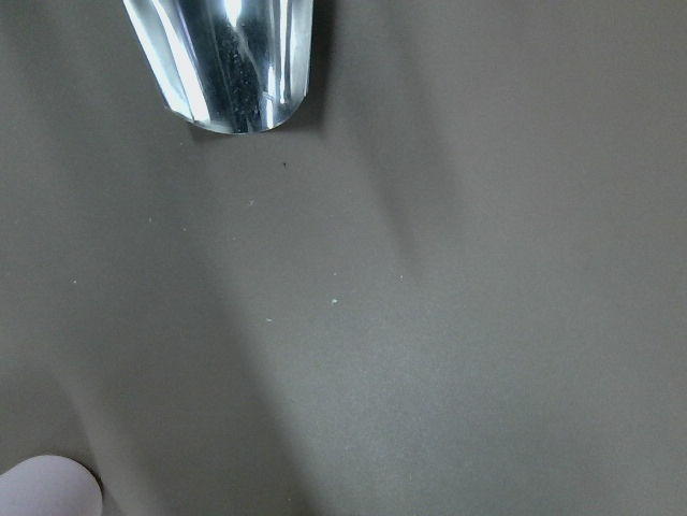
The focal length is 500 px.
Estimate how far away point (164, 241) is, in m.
0.274
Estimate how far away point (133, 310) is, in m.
0.279
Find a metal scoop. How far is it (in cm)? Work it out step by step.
Pixel: (220, 59)
Opposite edges: (150, 67), (309, 67)
Apparent size = 309 - 150 = 159 px
Physical size ≈ 7.6 cm
Distance = focal length × physical size / apparent size = 500 × 7.6 / 159 = 23.9 cm
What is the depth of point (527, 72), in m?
0.266
